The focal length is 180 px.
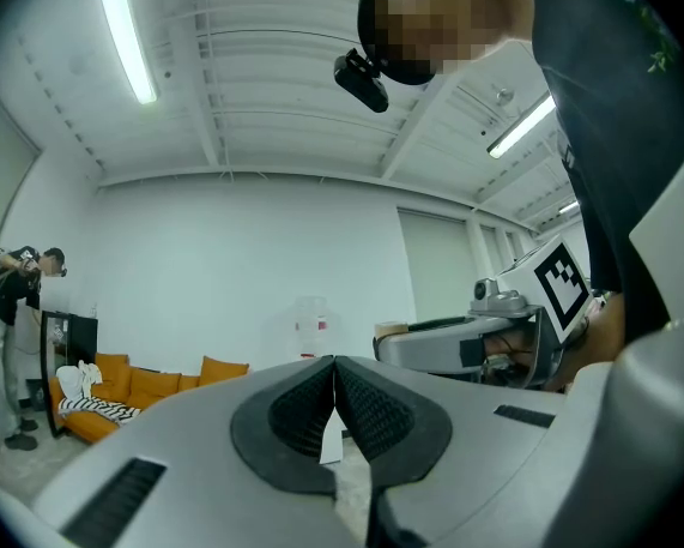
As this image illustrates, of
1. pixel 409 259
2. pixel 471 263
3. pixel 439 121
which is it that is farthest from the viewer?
pixel 471 263

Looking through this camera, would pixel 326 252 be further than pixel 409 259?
No

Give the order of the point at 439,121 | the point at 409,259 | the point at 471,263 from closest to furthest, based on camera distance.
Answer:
the point at 439,121 < the point at 409,259 < the point at 471,263

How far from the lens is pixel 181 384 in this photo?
1078 mm

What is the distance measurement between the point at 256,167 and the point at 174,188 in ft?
3.722

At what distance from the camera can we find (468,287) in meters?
2.660

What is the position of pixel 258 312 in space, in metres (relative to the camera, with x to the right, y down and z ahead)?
(-0.787, 0.365, 1.591)

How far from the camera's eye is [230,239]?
5.527 ft

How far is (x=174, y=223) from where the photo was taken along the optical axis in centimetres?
153.8

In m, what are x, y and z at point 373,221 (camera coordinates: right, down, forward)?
(0.392, -0.658, 2.206)

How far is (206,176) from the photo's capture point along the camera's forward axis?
1770 millimetres

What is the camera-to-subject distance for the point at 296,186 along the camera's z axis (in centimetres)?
205.1

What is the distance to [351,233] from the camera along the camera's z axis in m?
2.075

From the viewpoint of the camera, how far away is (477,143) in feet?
5.678

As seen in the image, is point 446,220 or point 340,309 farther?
point 446,220

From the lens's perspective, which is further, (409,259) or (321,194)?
(409,259)

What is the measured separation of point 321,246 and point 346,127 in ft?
4.388

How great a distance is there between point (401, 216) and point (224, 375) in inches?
113.18

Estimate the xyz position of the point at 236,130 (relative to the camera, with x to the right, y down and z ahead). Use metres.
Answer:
(-1.105, -1.540, 1.447)

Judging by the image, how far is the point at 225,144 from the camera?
1.526 meters

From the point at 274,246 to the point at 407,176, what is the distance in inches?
80.35

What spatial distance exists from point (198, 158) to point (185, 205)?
602mm

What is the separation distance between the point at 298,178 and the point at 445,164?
79.61 inches
